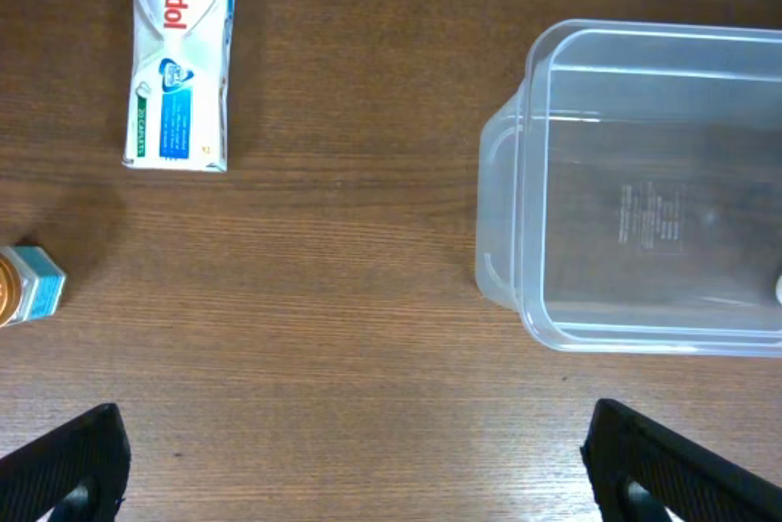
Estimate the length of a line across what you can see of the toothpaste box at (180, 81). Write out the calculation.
Real span ~ 4.6 cm
Edges: (133, 79), (226, 83)
Span in the image = sqrt((226 - 133)**2 + (83 - 79)**2) = 93 px
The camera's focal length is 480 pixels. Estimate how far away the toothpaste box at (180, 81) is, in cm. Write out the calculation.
Depth = focal length * real span / span in the image = 480 * 4.6 / 93 = 23.7 cm
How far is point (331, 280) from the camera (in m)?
0.281
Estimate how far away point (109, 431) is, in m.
0.089
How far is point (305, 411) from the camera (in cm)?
28.0
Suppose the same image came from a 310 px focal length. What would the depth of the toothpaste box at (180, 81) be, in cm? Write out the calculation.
Depth = focal length * real span / span in the image = 310 * 4.6 / 93 = 15.3 cm
